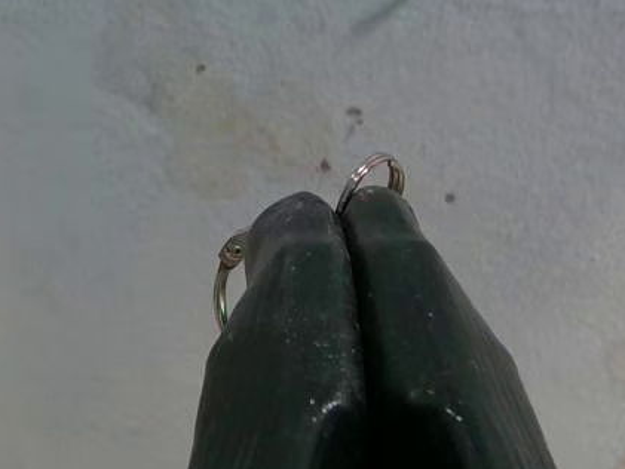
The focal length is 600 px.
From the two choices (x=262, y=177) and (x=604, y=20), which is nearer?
(x=604, y=20)

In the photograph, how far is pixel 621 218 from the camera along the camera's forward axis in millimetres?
230

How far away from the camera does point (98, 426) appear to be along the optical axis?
320 millimetres

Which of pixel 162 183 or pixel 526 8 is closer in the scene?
pixel 526 8

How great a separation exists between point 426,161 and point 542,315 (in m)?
0.080

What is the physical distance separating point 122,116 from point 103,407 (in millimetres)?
156

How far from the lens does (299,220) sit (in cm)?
8.1

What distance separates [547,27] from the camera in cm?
20.7

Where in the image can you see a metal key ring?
[373,169]

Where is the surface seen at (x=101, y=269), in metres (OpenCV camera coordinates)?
(-0.100, 0.016, 0.282)

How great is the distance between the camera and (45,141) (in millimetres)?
261

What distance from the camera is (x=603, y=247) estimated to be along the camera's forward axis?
0.772 ft

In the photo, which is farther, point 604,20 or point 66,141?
point 66,141

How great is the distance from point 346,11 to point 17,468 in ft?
1.014

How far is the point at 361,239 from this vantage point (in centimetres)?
7.9

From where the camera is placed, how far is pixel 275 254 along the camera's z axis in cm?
7.4

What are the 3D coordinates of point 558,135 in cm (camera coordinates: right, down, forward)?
(8.9, -3.6, 22.1)

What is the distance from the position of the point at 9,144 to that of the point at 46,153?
0.061 ft
